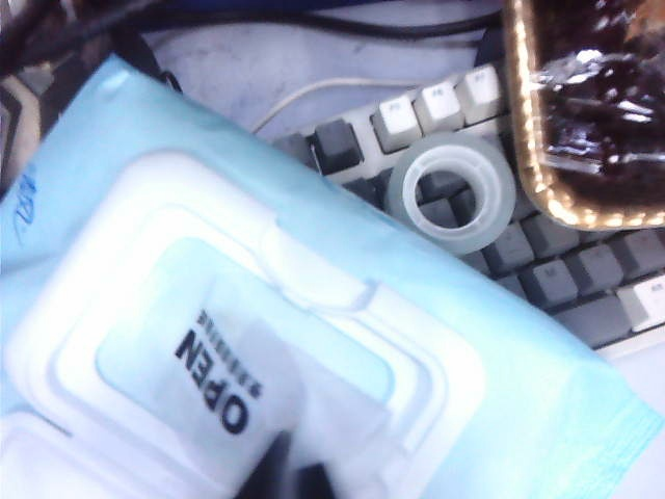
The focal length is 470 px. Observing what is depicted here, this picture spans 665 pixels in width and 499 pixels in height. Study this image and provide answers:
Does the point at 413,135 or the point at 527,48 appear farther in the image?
the point at 413,135

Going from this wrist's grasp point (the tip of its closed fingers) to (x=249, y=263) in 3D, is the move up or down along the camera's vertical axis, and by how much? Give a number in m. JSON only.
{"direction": "up", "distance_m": 0.034}

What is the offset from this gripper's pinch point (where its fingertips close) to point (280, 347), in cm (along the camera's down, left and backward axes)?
(-1.2, 0.7, -3.2)

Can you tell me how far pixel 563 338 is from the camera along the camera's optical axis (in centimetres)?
13.8

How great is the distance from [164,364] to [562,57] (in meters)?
0.165

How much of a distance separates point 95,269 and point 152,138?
0.039m

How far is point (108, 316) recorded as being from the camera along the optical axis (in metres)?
0.127

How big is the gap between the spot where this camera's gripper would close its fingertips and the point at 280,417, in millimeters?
33

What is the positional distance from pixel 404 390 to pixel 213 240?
0.215ft

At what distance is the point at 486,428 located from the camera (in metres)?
0.129

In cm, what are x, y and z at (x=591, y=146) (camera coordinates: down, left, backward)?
(-3.6, -8.7, -16.4)

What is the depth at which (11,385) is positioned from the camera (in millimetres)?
127

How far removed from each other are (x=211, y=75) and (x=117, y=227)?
0.178m

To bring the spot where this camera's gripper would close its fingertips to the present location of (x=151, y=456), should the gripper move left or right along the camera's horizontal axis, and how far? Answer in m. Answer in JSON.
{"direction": "left", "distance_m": 0.042}

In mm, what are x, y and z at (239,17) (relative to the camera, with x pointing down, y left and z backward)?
(-141, 61, -285)

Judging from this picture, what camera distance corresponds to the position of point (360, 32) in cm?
27.7

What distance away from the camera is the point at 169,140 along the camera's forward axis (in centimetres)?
13.3

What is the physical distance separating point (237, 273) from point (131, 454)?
5.6cm

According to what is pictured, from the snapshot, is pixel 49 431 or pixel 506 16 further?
pixel 506 16

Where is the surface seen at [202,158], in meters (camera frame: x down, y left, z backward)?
(-0.026, 0.039, -0.132)

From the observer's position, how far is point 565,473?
0.141 meters

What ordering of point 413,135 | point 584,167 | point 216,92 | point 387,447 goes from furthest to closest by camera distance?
point 216,92 → point 413,135 → point 584,167 → point 387,447

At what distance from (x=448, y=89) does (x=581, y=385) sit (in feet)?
0.411

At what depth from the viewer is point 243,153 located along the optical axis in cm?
13.8

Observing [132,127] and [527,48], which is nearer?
[132,127]

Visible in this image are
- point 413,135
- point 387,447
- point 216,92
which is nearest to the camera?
point 387,447

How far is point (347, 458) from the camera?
0.125m
